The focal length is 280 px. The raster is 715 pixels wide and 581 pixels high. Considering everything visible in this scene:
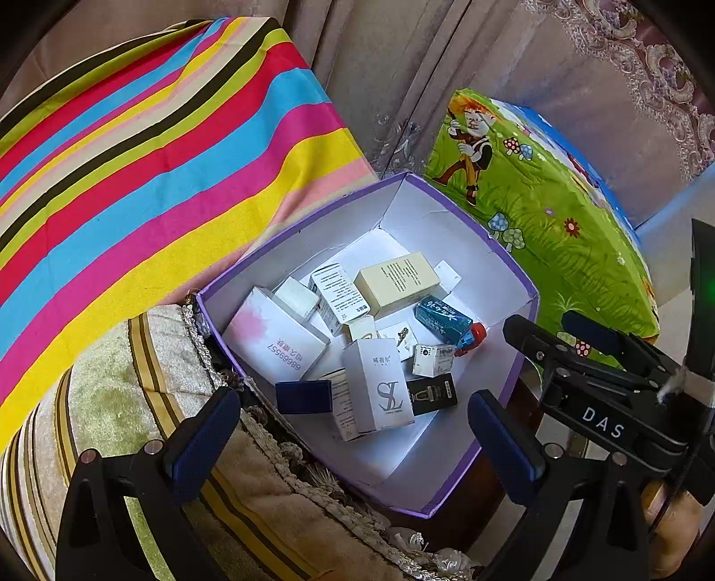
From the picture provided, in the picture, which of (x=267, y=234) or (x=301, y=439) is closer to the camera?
(x=301, y=439)

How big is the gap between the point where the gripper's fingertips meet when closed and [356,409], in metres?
0.121

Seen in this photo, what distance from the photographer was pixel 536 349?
4.87 inches

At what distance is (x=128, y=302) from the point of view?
166 millimetres

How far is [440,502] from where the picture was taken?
0.161 meters

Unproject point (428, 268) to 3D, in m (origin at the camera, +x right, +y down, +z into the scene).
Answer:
(0.096, -0.052, 0.334)

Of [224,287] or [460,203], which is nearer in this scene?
[224,287]

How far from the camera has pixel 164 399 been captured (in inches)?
4.28

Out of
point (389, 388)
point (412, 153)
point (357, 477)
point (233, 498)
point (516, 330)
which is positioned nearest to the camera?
point (233, 498)

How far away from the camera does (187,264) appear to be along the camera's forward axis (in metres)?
0.195

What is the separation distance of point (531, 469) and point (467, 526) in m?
1.034

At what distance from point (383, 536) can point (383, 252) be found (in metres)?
0.352

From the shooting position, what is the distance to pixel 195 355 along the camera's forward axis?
15.0cm

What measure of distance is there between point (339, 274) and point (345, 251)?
0.079 m

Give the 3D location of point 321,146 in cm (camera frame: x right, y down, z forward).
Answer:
(-3.2, -17.1, 25.1)

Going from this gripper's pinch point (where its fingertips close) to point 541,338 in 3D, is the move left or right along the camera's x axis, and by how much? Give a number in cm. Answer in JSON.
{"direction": "right", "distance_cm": 10.2}

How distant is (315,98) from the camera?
24.8 cm

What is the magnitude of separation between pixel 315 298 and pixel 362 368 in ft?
0.324

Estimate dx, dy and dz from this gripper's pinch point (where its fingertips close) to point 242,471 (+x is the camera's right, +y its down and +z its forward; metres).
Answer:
(-0.048, 0.037, -0.030)

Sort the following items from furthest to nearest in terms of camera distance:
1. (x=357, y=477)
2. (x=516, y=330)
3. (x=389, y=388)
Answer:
(x=357, y=477) > (x=389, y=388) > (x=516, y=330)

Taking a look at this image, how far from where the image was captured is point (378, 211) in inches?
14.30

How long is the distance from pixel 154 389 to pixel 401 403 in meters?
0.191

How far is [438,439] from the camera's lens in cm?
25.9

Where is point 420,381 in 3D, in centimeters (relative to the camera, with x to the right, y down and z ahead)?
(7.3, 7.7, 28.2)

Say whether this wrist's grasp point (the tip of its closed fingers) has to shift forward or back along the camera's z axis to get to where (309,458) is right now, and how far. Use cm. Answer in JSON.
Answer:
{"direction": "forward", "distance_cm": 2.2}

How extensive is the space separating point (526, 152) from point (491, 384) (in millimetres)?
439

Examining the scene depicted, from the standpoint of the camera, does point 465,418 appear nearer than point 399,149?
Yes
